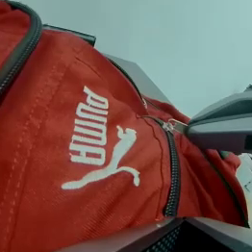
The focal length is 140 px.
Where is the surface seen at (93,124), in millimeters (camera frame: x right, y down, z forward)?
(-22, -1, 103)

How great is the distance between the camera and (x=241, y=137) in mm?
101

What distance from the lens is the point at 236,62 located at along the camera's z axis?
38.32 inches

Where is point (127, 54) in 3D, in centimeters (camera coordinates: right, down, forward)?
(-0.8, -42.5, 86.3)

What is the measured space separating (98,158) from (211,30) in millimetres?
1144

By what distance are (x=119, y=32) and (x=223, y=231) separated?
93.6 cm

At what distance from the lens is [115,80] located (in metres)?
0.165

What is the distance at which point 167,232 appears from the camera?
73mm

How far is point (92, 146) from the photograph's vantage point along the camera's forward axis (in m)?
0.100

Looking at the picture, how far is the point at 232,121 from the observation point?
11.4cm

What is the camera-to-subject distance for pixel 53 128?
0.087 metres

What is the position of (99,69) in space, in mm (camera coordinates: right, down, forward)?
(-27, -54, 144)

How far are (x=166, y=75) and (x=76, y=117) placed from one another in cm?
97.9

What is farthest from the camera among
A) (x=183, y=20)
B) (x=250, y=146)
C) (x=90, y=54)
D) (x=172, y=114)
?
(x=183, y=20)

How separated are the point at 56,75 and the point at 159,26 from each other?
907 mm

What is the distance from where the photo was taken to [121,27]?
0.770 meters

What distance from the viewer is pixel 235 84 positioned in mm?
1114

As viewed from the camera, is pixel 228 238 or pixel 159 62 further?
pixel 159 62

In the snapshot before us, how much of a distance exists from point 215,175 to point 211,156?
0.121 feet

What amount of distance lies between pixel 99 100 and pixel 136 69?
690 millimetres

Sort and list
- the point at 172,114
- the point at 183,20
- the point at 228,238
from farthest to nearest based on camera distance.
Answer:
the point at 183,20 → the point at 172,114 → the point at 228,238

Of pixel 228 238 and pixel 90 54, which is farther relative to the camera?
pixel 90 54

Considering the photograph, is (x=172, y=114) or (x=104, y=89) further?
(x=172, y=114)
